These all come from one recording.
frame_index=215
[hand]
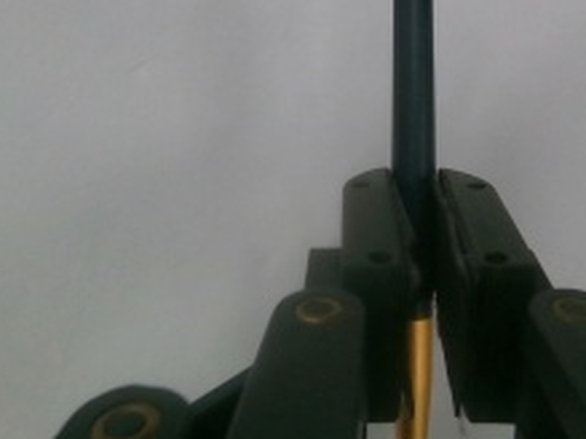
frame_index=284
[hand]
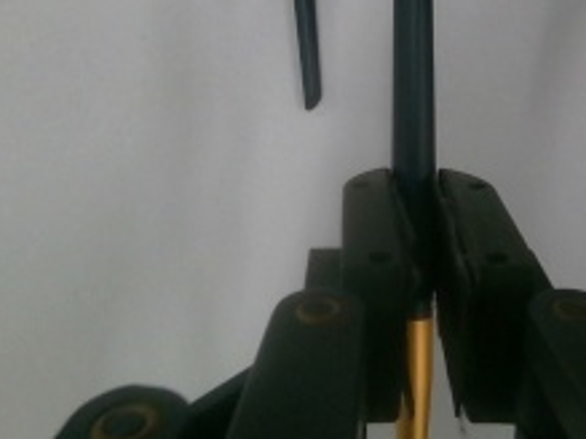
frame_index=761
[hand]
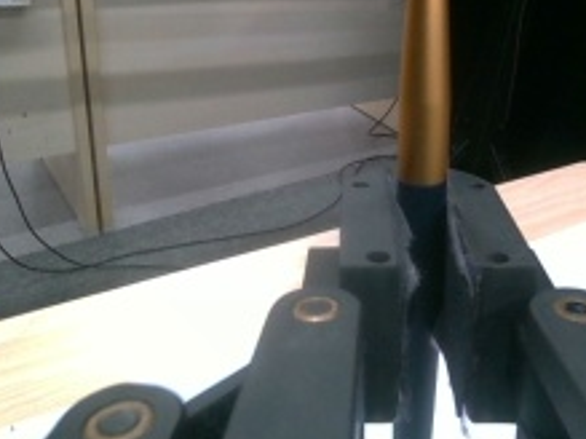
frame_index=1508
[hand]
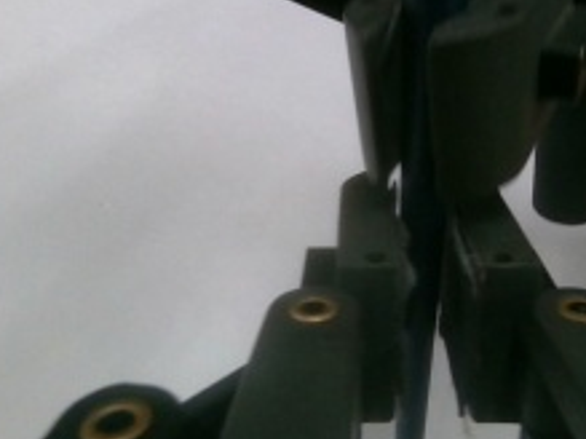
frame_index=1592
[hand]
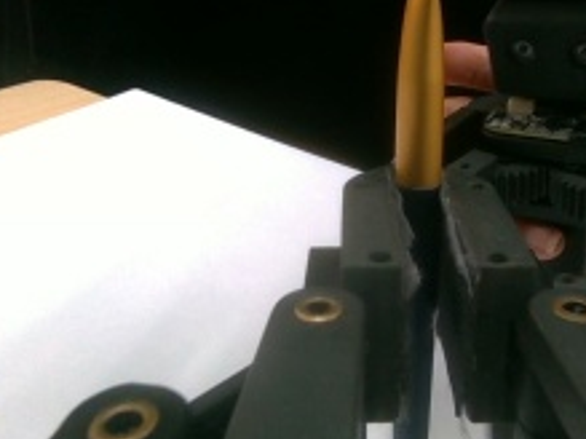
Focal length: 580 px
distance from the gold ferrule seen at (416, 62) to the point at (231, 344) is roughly 24.5cm
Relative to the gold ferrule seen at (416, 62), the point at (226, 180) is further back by 37.0cm.
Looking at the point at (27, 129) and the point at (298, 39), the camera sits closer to the point at (27, 129).
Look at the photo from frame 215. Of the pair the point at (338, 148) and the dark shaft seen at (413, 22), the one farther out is the point at (338, 148).
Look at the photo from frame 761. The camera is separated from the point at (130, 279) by 142.1cm.
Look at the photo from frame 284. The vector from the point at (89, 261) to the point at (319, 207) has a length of 6.6cm.
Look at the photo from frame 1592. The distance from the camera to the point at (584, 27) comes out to 16.8cm.
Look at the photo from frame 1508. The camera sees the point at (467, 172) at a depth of 7.5cm.
